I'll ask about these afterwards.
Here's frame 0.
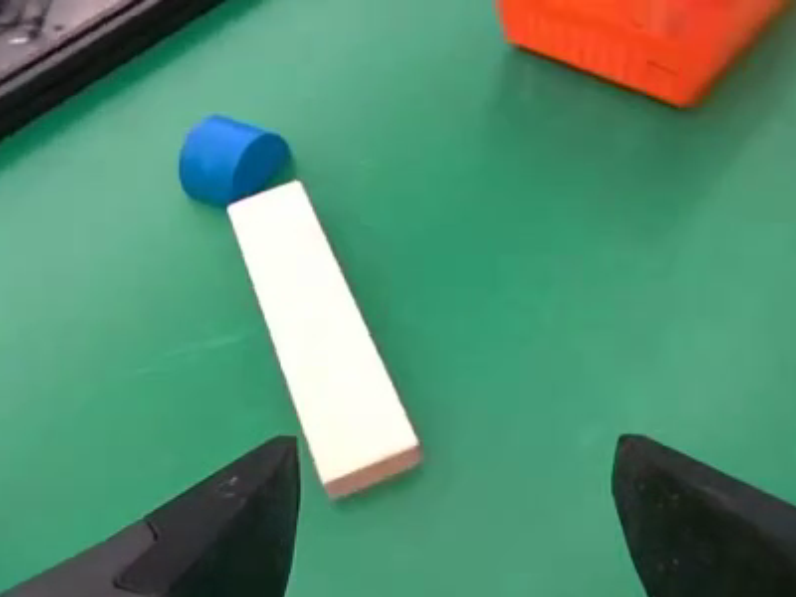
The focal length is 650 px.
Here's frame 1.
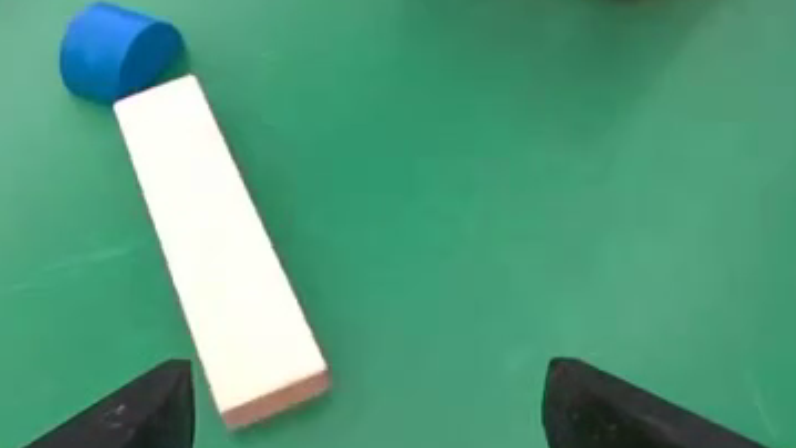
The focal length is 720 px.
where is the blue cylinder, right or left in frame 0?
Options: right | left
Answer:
left
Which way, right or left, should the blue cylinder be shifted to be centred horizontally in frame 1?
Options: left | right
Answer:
right
